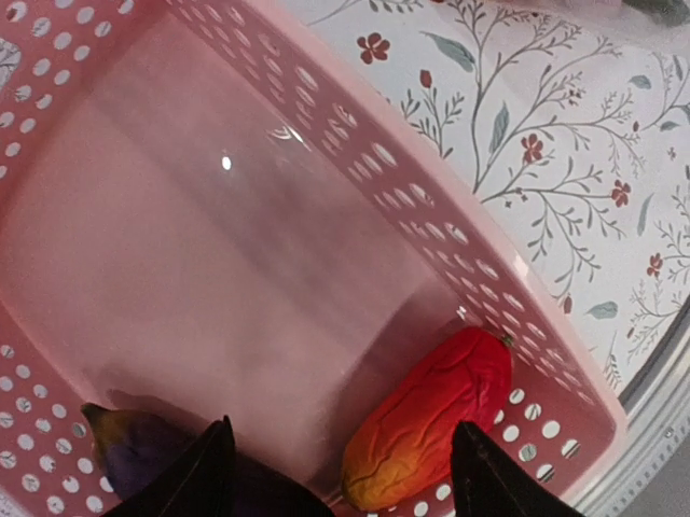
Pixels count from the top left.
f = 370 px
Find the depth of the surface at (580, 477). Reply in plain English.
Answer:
Looks like 104 millimeters.
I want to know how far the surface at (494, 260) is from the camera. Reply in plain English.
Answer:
Close to 92 millimeters.
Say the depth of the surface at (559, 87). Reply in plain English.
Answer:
The camera is 167 millimeters from the surface at (559, 87).
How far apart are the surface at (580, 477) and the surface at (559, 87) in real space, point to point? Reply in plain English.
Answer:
Approximately 193 millimeters.
